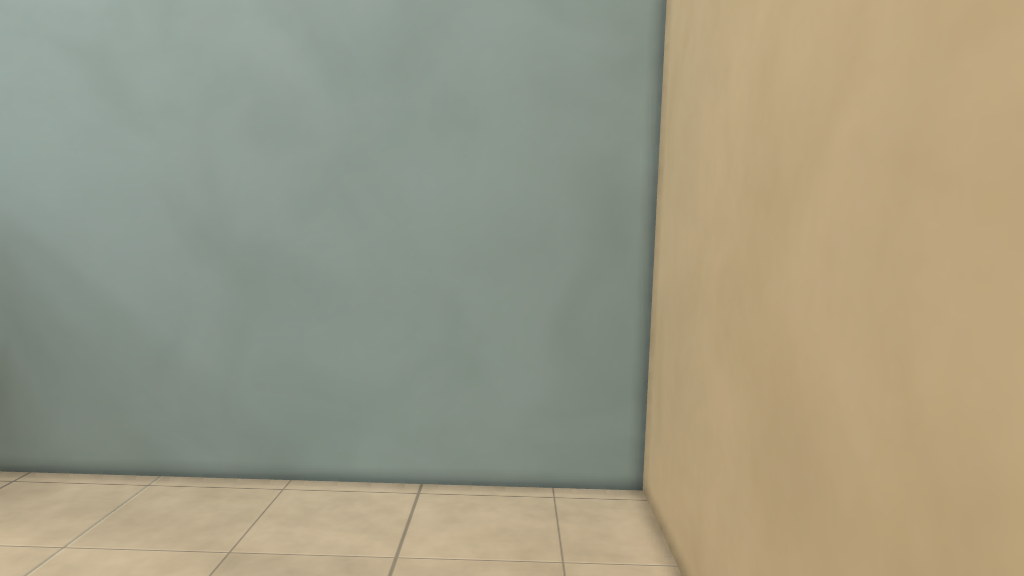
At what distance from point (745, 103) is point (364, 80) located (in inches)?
37.01

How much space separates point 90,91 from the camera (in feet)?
5.45

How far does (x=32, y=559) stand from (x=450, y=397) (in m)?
0.88

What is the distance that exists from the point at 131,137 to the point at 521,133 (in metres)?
0.91

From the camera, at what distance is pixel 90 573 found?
1284mm

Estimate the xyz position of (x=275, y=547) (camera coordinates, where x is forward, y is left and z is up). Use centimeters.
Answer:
(140.2, 46.3, -50.8)

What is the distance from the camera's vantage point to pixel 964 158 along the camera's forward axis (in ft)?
1.73

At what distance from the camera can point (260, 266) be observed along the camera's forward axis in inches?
66.96

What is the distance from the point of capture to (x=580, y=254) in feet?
5.56

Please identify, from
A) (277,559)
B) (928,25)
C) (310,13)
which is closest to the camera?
(928,25)

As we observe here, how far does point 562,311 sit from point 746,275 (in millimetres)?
727

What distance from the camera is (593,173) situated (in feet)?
5.49

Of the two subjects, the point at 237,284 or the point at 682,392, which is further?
the point at 237,284

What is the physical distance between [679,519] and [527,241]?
69.9cm

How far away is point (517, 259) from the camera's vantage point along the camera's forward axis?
1696mm

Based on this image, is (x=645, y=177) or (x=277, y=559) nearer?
(x=277, y=559)

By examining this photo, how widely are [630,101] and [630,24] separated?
0.567 feet

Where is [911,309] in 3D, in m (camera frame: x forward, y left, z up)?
(0.593, -0.331, -0.018)

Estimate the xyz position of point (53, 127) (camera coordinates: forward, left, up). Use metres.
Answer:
(1.670, 1.069, 0.374)

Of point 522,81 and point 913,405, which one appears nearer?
point 913,405

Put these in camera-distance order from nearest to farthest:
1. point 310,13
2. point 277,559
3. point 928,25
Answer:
point 928,25
point 277,559
point 310,13

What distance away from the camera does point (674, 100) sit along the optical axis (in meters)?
1.52

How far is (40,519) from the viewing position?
149.6 cm
